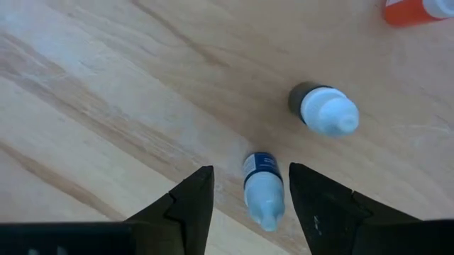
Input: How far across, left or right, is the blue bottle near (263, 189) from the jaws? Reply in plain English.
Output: Approximately 0.004 m to the right.
